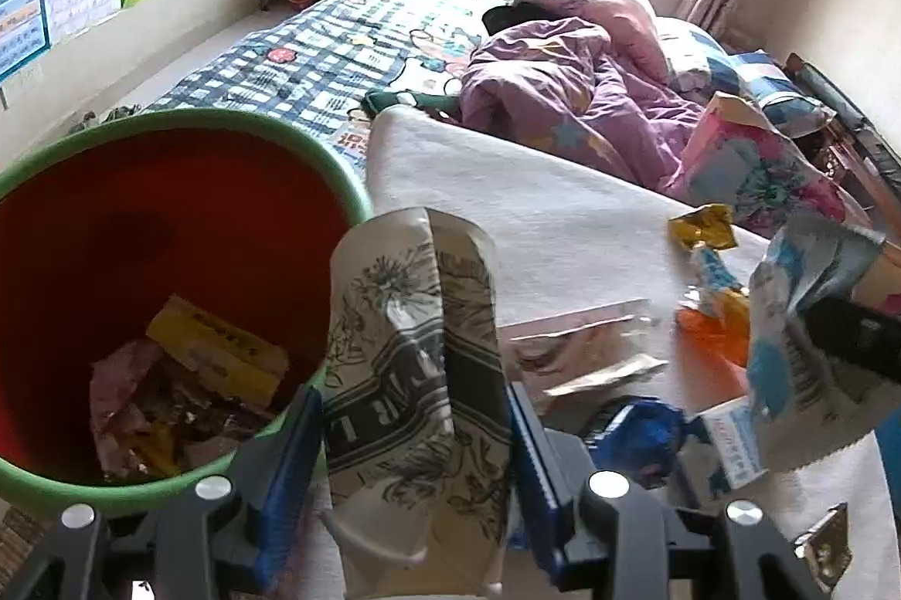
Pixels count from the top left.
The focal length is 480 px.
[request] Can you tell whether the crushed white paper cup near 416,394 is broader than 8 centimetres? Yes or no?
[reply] no
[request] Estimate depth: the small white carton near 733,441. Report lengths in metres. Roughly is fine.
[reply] 0.21 metres
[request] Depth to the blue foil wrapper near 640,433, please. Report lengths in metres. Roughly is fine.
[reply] 0.21 metres
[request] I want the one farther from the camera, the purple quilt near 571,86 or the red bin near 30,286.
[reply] the purple quilt
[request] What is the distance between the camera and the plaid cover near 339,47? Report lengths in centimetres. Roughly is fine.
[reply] 119 centimetres
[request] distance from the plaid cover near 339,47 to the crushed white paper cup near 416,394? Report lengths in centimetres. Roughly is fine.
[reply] 129 centimetres
